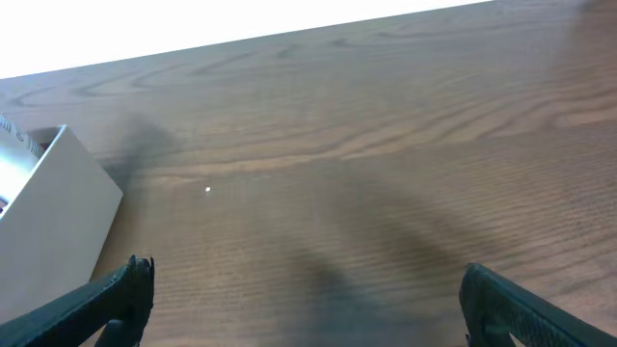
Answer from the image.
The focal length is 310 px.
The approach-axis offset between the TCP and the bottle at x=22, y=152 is 0.141 meters.
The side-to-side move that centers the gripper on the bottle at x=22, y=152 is 0.210 meters left.
